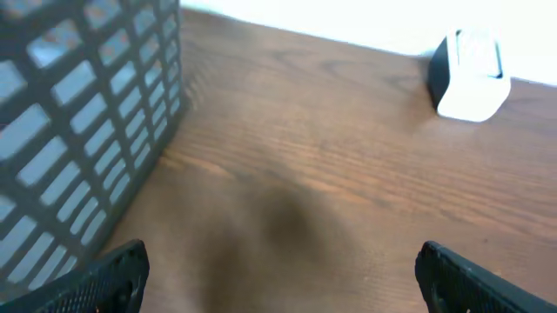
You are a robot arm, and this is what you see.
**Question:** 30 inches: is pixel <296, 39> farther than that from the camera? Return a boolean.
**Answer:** false

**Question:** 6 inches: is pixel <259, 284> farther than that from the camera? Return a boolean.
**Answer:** true

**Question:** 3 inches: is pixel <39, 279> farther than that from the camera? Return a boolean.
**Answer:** true

